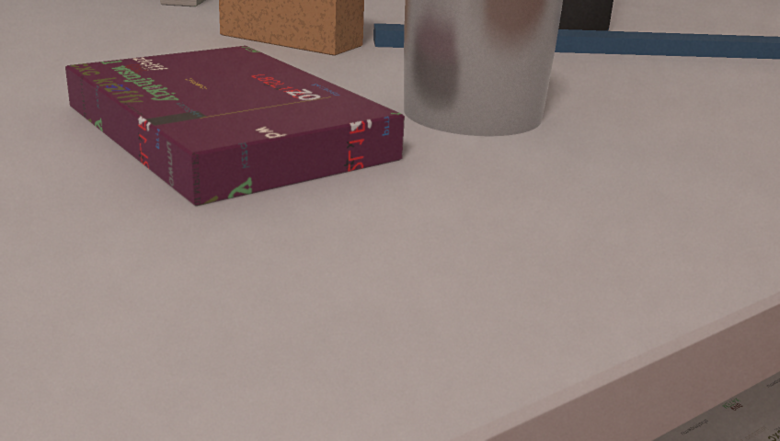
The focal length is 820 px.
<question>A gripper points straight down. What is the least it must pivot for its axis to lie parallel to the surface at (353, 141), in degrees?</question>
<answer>0</answer>
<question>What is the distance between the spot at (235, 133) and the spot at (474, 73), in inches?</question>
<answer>4.0</answer>
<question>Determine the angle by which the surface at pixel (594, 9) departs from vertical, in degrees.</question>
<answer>0</answer>
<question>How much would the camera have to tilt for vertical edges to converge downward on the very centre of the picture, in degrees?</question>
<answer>65</answer>
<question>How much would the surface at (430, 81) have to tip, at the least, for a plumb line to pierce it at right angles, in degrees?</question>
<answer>87</answer>
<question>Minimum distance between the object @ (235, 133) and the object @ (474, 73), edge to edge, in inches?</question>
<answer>1.2</answer>
